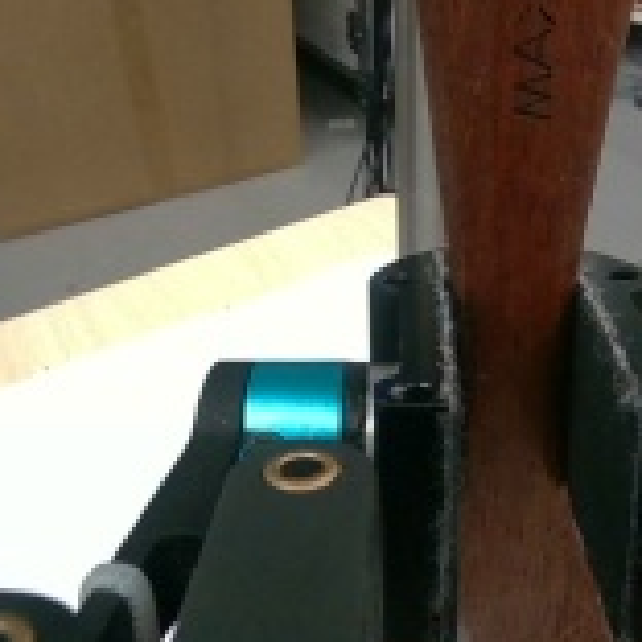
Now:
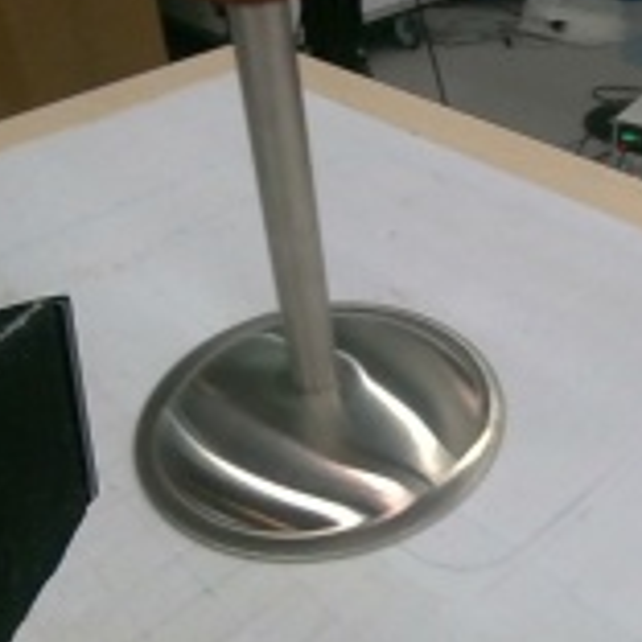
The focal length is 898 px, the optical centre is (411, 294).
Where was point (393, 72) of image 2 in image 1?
hidden
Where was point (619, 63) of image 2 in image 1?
out of view
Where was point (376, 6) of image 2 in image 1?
hidden
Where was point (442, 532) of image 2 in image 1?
out of view
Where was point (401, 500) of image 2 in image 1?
out of view
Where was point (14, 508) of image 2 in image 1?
on the gripper
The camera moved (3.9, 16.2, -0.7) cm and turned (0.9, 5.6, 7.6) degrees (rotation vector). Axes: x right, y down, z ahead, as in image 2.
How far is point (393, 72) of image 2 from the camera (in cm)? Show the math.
Match in image 1: hidden, so can't triangulate
Depth by eye ≈ 247.0 cm
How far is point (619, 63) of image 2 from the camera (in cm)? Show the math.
Match in image 1: out of view, so can't triangulate
Depth by eye ≈ 242.9 cm
